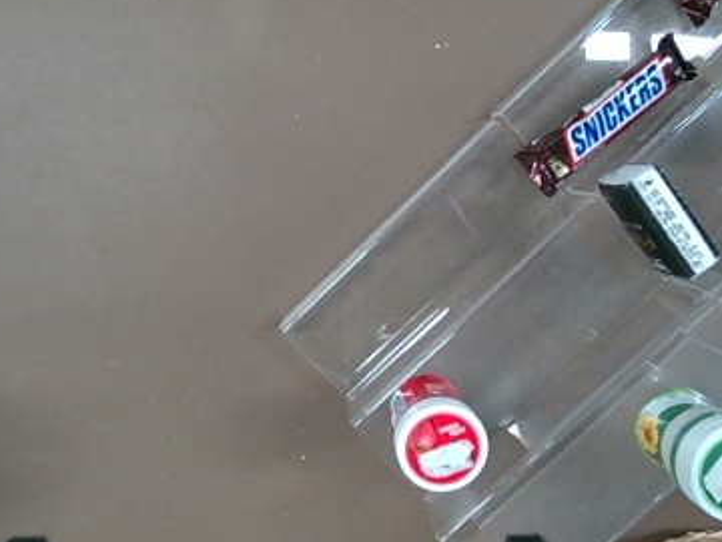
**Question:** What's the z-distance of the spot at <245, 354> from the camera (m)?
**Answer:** around 0.626 m

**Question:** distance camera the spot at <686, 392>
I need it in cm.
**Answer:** around 44.9 cm

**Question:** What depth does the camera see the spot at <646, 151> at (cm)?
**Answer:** around 59.9 cm

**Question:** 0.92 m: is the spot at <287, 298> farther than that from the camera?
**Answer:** no

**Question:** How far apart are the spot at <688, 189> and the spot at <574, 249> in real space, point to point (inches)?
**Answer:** around 3.7 in

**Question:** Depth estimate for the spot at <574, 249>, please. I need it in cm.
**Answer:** around 61.9 cm

